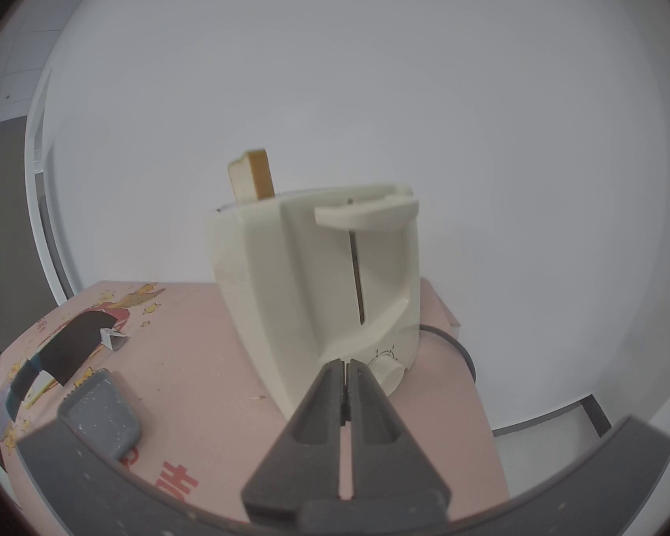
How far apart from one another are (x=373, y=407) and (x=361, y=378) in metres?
0.015

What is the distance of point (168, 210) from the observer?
1.203 feet

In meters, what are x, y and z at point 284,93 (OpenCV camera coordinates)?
(-0.082, -0.264, 0.247)

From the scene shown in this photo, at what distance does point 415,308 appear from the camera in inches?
5.99

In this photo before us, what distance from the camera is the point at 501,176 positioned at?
23.8cm

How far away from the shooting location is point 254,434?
0.130m

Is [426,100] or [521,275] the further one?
[521,275]

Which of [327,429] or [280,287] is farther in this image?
[280,287]

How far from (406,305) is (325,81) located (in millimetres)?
318

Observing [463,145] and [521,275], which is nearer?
[463,145]

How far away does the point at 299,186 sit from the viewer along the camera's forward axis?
0.301 meters

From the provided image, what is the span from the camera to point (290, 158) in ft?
0.938

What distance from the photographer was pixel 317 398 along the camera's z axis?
0.067 metres

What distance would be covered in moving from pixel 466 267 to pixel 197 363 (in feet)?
1.352

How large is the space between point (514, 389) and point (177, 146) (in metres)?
0.977

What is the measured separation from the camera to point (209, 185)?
0.326 meters

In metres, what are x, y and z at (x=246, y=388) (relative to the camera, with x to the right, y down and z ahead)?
(-0.085, 0.115, 0.173)

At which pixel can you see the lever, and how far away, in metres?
[366, 212], 0.074 metres
